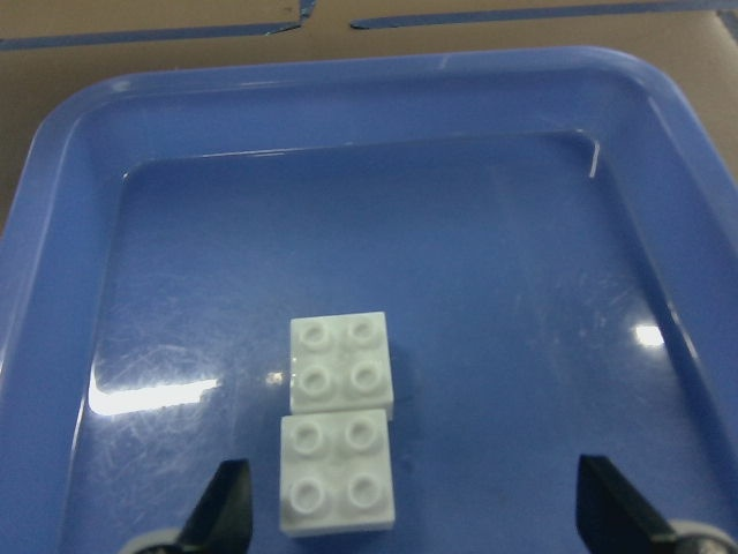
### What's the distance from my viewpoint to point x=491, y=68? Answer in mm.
233 mm

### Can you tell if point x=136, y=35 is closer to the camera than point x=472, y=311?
No

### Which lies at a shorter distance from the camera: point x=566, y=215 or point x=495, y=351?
Point x=495, y=351

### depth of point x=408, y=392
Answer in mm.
186 mm

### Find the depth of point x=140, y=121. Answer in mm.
230 mm

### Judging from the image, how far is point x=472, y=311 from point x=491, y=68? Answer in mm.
109 mm

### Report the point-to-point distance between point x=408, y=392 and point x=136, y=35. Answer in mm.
253 mm

